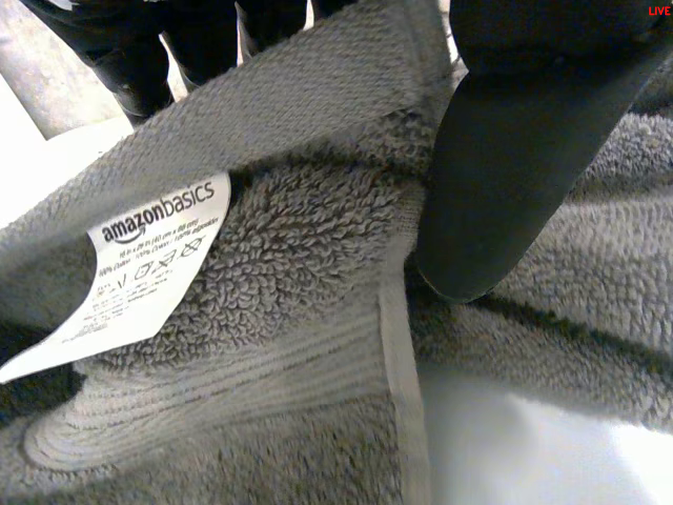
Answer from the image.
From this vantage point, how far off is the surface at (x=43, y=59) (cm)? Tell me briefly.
60.4 cm or so.
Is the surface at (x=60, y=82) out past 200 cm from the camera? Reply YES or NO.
NO
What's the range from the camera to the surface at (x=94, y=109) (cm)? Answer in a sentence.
It's 64.9 cm away.
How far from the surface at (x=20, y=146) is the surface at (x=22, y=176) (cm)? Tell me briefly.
~12.2 cm
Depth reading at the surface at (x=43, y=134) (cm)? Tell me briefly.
Close to 65.3 cm.
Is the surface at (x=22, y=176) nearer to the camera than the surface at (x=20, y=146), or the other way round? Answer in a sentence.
I'd say the surface at (x=22, y=176).
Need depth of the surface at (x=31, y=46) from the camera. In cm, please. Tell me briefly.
59.4 cm from the camera.
